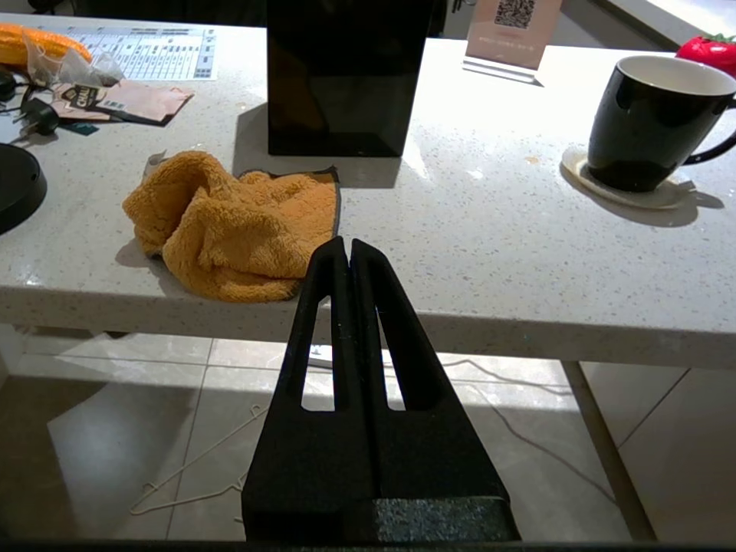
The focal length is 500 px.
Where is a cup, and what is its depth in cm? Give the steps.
Position in the image: (653, 123)
Endpoints: (654, 189), (688, 61)
Span in the image = √((688 − 654)² + (189 − 61)²) = 132 px
Physical span ≈ 11.5 cm
Depth = focal length × physical span / span in the image = 500 × 11.5 / 132 = 43.6 cm
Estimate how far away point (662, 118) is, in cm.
39.9
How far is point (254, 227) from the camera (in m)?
0.305
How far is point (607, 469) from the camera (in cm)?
120.4
